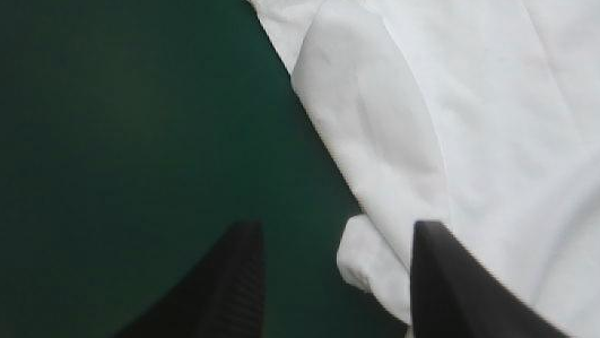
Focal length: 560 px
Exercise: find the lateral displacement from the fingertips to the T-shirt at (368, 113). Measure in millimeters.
right by 20 mm
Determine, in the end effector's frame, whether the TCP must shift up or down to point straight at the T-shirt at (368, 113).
down
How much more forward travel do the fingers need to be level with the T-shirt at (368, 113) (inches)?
8.2 in
